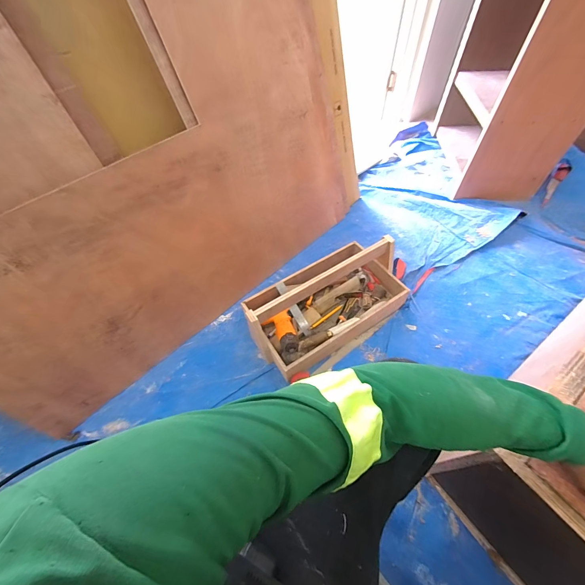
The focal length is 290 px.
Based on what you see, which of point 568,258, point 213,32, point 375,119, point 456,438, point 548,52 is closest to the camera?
point 456,438

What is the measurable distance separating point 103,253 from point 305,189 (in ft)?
2.196

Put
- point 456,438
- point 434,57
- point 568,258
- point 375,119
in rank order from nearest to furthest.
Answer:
point 456,438 → point 568,258 → point 434,57 → point 375,119

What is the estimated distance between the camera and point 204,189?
0.791 m

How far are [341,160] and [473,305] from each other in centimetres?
72.1

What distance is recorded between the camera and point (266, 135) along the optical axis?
2.784 ft

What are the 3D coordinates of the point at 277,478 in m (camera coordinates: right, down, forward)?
(-0.011, 0.129, 0.207)

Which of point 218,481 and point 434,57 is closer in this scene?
point 218,481

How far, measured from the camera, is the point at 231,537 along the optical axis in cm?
17.6

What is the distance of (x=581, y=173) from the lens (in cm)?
128.3

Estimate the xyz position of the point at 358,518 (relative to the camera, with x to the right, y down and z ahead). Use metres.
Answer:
(0.078, 0.267, 0.353)

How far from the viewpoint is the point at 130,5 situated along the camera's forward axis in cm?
56.7

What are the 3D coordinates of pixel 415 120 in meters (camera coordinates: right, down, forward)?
(0.684, -0.969, 1.611)

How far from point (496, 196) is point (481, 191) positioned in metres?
0.072

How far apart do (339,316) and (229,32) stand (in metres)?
0.808

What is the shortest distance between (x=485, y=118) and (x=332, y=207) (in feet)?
1.976

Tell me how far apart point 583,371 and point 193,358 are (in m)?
0.912

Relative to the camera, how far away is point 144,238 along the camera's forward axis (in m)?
0.745

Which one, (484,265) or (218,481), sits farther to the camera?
(484,265)

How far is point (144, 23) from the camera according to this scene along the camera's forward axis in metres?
0.588

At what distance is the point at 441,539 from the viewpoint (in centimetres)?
64.3

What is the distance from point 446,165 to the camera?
52.35 inches

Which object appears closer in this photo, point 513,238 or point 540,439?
point 540,439
